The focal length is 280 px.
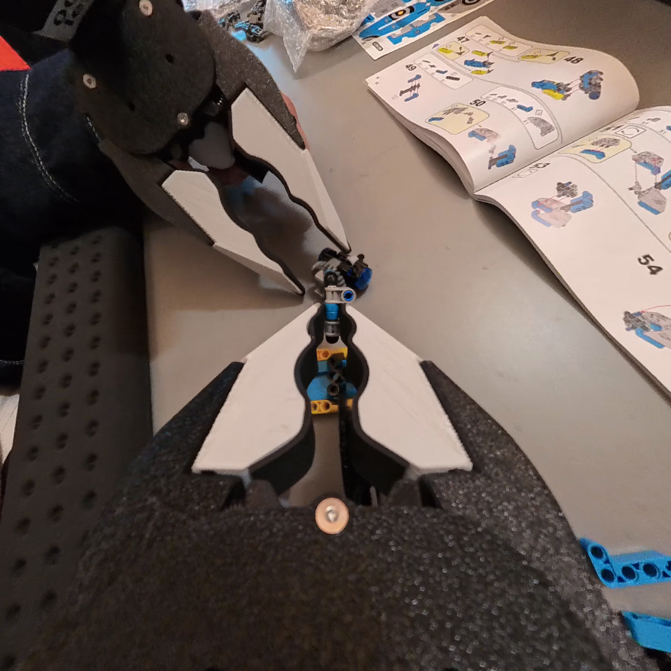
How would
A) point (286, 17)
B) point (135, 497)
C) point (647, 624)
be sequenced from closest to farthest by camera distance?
point (135, 497) → point (647, 624) → point (286, 17)

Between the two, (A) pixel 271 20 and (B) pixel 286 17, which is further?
(A) pixel 271 20

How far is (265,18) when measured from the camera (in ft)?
1.117

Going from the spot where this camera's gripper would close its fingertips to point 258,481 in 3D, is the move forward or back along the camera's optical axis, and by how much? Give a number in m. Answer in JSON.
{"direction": "back", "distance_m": 0.092}

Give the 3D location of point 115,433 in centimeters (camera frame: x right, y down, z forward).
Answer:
(-14.2, 6.4, 18.2)

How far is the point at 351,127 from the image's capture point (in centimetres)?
26.6

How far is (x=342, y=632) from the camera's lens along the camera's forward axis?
0.128ft

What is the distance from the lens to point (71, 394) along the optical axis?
0.198m

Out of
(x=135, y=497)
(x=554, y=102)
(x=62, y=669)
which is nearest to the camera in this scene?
(x=62, y=669)

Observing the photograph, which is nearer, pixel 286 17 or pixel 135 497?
pixel 135 497

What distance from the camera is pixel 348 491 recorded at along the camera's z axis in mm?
154

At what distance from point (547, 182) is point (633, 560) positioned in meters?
0.205

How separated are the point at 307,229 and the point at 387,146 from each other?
0.105 meters

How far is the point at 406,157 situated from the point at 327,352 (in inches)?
7.19

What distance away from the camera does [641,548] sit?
0.124 m

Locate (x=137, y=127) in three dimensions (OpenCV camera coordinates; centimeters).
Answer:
(-10.4, -10.9, 14.7)

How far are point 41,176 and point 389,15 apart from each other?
1.266ft

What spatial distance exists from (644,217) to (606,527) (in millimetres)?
173

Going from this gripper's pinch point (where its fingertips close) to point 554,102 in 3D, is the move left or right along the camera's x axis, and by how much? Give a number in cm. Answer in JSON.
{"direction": "right", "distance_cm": 15.5}

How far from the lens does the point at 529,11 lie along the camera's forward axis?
267mm

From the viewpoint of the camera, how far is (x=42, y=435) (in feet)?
0.626

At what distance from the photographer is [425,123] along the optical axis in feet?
0.742

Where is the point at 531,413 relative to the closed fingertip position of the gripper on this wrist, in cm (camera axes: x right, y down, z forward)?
(10.7, 5.8, 0.0)

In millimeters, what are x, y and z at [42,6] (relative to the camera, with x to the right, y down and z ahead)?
(-107, -120, 102)

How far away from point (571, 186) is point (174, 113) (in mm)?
237

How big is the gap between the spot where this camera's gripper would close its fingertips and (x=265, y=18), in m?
0.422

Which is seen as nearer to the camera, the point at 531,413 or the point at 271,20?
the point at 531,413
